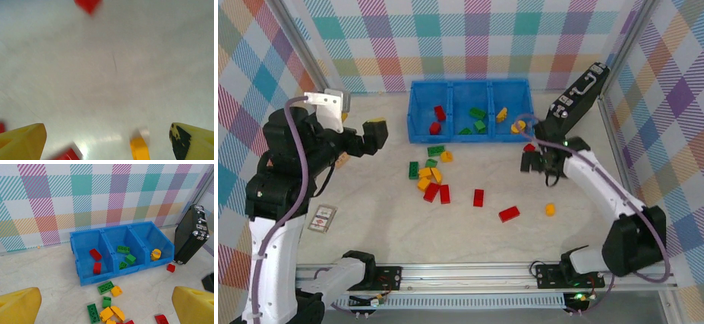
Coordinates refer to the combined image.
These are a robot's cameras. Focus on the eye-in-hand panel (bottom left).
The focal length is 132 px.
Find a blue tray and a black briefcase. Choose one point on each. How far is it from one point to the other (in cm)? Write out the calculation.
Blue tray: pixel (77, 260), depth: about 51.2 cm
Black briefcase: pixel (192, 234), depth: about 55.3 cm
Gap in the image plane: about 49.3 cm
Depth gap = 55.3 - 51.2 = 4.1 cm
Straight-line distance = sqrt(gap in the image plane^2 + depth gap^2) = sqrt(49.3^2 + 4.1^2) = 49.5 cm
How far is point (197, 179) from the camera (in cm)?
75.0
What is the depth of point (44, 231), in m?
0.649
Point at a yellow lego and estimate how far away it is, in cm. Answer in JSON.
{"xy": [155, 254], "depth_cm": 67.5}
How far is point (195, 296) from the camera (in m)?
0.074
